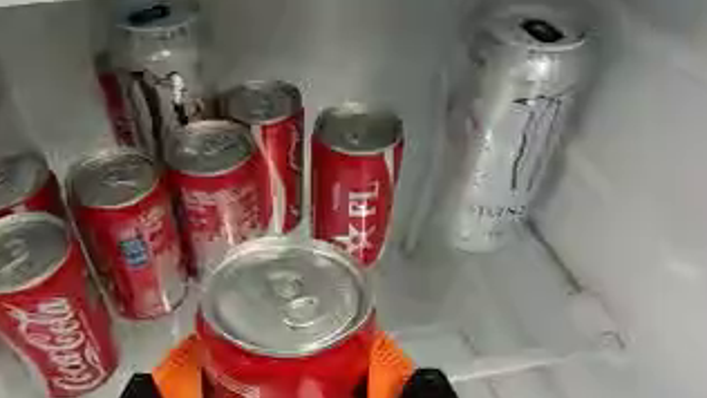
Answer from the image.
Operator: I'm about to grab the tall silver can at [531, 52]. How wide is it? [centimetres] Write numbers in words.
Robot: seven centimetres
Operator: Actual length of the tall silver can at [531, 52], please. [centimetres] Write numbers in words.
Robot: sixteen centimetres
